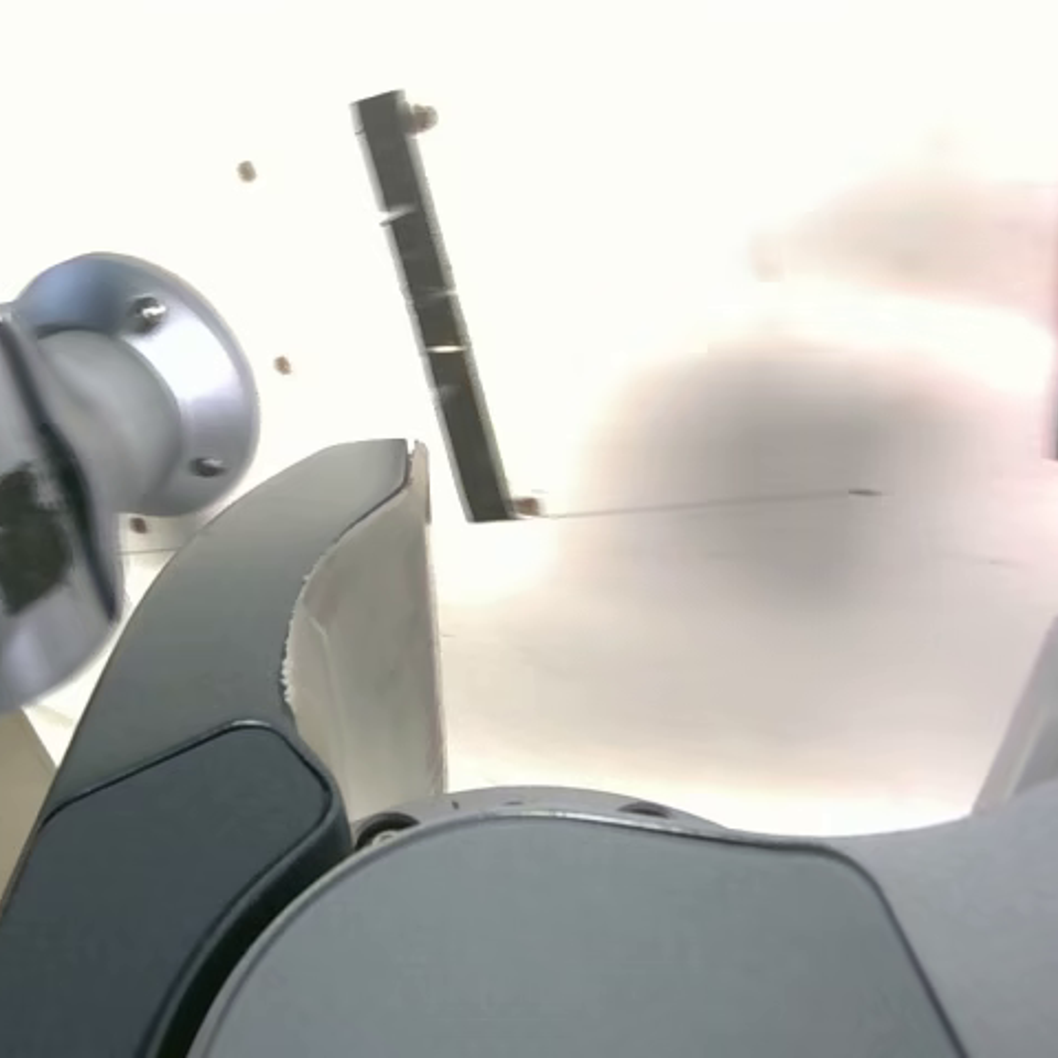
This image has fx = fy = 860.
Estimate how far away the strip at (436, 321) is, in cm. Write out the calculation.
Actual size ~ 14.9 cm
Edge pixels: (377, 97), (490, 521)
Size in pixels = sqrt((490 - 377)**2 + (521 - 97)**2) = 439 px
Depth = focal length * actual size / size in pixels = 860 * 14.9 / 439 = 29.2 cm
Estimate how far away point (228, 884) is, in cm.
6.2
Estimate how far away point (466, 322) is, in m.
0.289
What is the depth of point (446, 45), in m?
0.248
